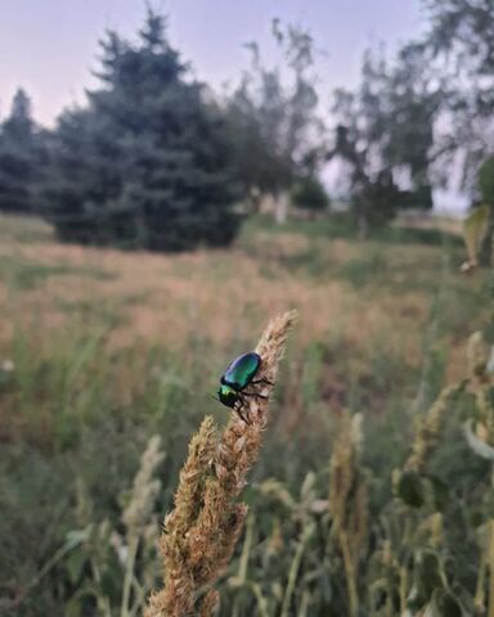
Prompt: How far from the camera would you say the green beetle @ (241, 382) is (meters)?
Response: 0.163 metres

Prompt: What is the depth value of the beetle shell @ (242, 370) (meters)?
Response: 0.164 metres

Prompt: Which is farther away in this picture, the spot at (202, 530) or the dry seed head @ (431, 429)?
Response: the dry seed head @ (431, 429)

Prompt: Which is farther out, the spot at (250, 426) or the spot at (345, 494)?
Response: the spot at (345, 494)

